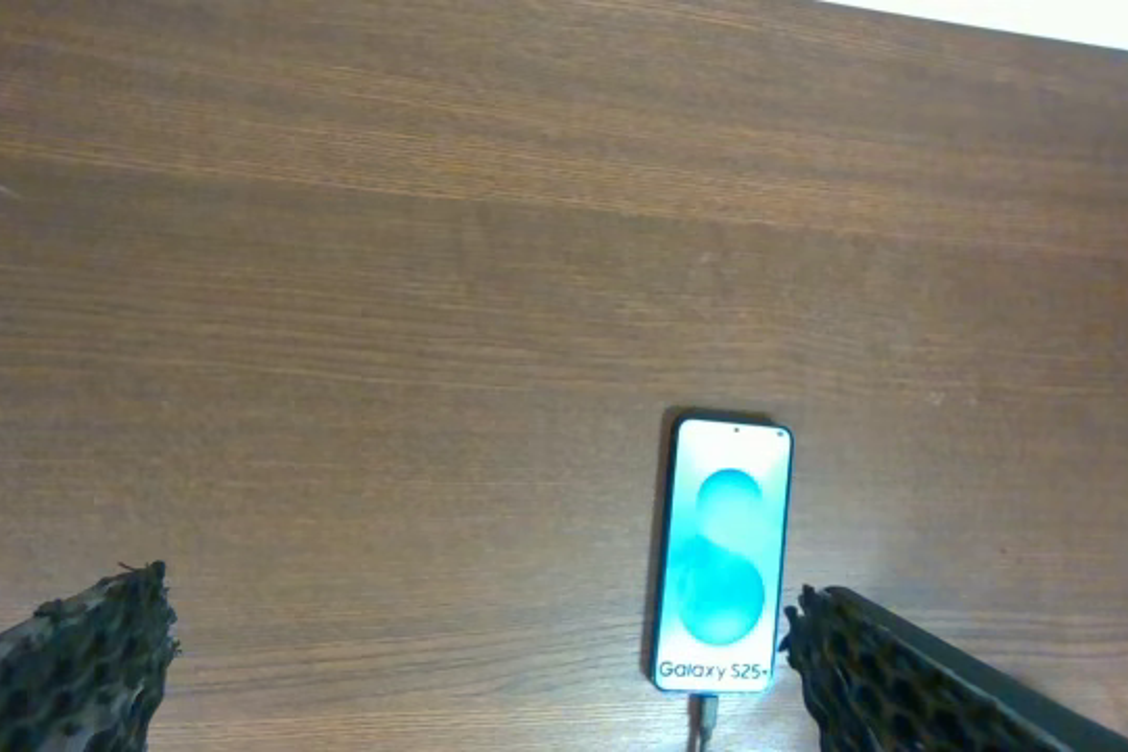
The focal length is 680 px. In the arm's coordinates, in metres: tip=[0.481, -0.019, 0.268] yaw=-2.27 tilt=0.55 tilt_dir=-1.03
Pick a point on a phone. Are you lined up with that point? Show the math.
Phone: pixel (730, 468)
Spot straight below the gripper: (394, 471)
Error right in the image ≈ 0.194 m
Error up in the image ≈ 0.000 m
Image right, in the arm's axes = (cos(yaw), sin(yaw)) = (cos(-2.27), sin(-2.27)) = (-0.644, -0.765)
Image up, in the arm's axes = (-sin(yaw), cos(yaw)) = (0.765, -0.644)
Move = error right * image right + error up * image up = 0.194 * (-0.644, -0.765) + 0.000 * (0.765, -0.644) = (-0.125, -0.148) m
Target = tip + move = (0.481, -0.019) + (-0.125, -0.148) = (0.356, -0.167) m
Distance to move = sqrt((-0.125)^2 + (-0.148)^2) = 0.194 m
Lined up (within 0.02 m)? 0.194 >= 0.02, so no
